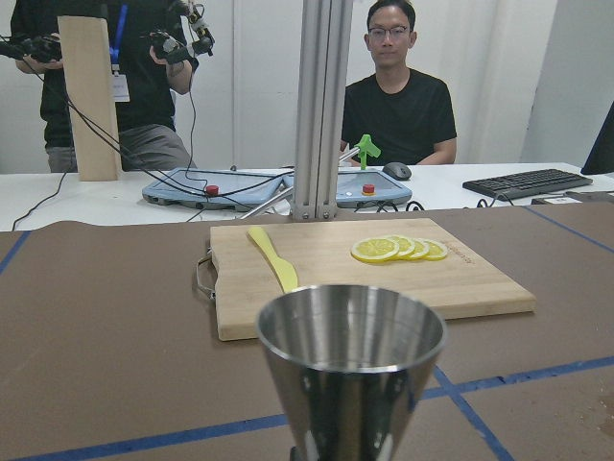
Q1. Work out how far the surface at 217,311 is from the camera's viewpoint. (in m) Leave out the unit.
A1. 0.416

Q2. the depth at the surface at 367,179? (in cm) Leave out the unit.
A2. 119.8

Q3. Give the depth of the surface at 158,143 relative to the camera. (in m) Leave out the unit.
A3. 1.459

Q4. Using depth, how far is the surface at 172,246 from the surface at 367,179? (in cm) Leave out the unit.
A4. 72.2

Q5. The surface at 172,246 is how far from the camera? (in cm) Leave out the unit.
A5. 58.1

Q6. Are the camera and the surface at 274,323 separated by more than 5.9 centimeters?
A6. yes

